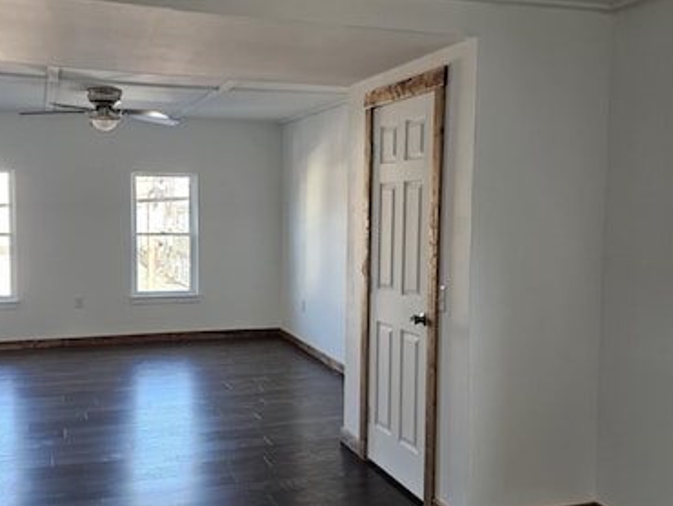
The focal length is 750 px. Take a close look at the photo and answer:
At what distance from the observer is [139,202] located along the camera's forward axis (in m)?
8.14

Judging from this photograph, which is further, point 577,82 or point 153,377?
point 153,377

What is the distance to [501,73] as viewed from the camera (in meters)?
3.33

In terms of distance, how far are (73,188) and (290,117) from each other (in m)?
2.36

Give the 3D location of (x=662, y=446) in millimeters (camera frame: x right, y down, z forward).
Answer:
(1397, 829, 3221)

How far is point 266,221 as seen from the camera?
28.0 ft

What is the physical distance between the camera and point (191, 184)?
8.27 metres

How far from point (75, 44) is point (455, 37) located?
1.72 metres

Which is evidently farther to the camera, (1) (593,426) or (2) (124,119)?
(2) (124,119)

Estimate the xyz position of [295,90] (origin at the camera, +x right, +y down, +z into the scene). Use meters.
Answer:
(-0.32, -1.28, 5.94)

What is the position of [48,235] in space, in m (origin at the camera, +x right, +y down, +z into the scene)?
(-2.97, -0.18, 7.78)

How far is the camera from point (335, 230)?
6.97m

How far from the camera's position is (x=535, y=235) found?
3429mm

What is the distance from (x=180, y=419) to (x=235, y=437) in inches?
23.2

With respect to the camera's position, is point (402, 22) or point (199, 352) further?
point (199, 352)

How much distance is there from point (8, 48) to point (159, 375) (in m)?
3.63

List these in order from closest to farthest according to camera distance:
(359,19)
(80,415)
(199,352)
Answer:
(359,19), (80,415), (199,352)

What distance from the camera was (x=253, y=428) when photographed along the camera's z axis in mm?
5004

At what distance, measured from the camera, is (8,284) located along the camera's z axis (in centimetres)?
773

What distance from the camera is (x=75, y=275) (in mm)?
7888

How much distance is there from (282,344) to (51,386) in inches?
105

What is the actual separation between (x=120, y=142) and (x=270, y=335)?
2656 mm

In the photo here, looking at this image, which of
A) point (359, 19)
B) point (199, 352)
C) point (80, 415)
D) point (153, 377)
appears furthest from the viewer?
point (199, 352)
